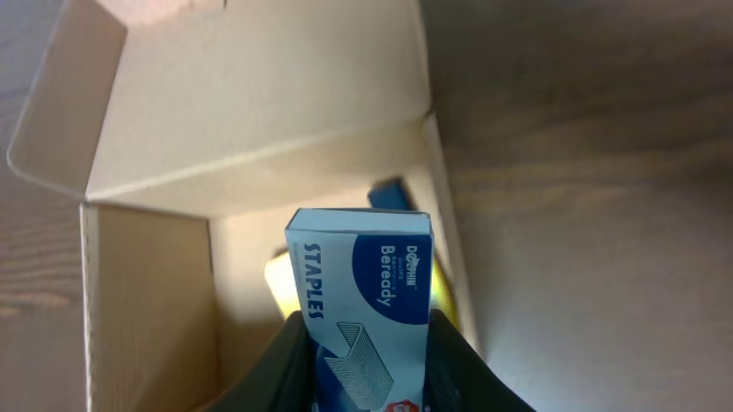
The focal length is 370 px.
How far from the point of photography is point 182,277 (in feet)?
0.82

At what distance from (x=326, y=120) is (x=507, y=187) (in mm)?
131

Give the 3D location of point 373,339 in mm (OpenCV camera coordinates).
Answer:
(2, 29, 80)

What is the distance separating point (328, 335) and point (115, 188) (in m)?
0.18

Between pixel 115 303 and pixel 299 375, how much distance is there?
17.5cm

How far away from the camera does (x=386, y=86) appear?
0.547ft

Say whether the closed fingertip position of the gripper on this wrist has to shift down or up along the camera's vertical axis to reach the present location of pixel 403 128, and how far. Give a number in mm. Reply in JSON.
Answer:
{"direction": "up", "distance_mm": 70}

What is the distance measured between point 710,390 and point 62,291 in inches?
18.53

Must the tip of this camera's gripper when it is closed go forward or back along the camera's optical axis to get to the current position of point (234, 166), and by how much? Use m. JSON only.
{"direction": "forward", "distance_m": 0.091}

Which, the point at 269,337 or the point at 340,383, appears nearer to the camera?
the point at 340,383

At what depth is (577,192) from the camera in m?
0.23

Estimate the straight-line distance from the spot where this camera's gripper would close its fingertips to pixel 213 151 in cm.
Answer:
13.5

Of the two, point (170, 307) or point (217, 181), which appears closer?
point (217, 181)

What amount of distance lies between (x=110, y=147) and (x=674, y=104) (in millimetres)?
332

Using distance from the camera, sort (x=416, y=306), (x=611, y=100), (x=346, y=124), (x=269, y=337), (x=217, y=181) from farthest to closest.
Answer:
(x=269, y=337)
(x=611, y=100)
(x=217, y=181)
(x=346, y=124)
(x=416, y=306)

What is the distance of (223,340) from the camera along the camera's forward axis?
0.906 ft

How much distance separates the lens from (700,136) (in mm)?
213

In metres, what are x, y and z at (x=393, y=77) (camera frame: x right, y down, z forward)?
(0.014, -0.057, 0.167)

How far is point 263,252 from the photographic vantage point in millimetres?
277

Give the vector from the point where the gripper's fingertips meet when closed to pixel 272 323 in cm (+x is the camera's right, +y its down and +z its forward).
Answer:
(-6.6, 5.1, 17.4)

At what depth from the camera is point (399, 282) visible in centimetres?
7.5

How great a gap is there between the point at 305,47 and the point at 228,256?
17.0 cm

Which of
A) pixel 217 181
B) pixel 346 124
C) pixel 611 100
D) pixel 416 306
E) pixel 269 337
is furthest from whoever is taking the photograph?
pixel 269 337

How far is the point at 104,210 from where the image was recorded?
0.678ft

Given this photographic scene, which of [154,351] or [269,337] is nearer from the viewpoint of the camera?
[154,351]

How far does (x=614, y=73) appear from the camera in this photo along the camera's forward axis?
23.0 centimetres

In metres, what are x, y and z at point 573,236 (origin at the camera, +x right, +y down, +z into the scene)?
(0.128, 0.019, 0.224)
